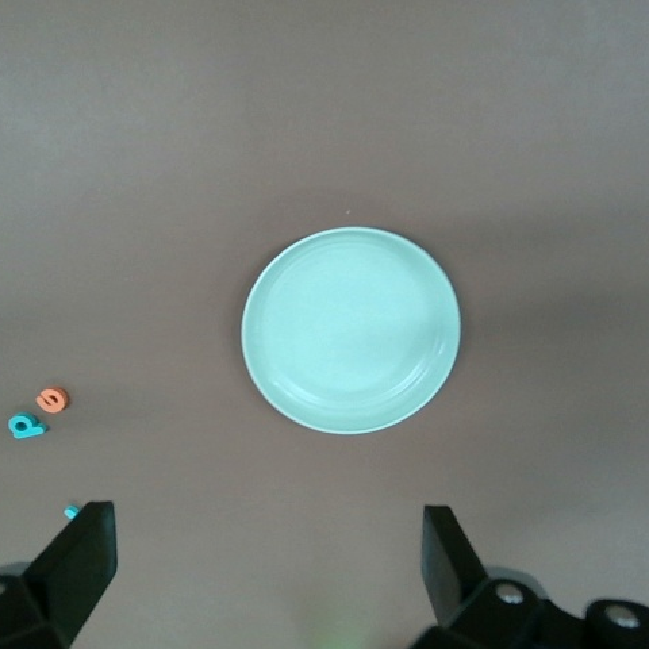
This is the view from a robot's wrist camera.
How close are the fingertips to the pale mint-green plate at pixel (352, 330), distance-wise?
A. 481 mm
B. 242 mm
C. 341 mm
C
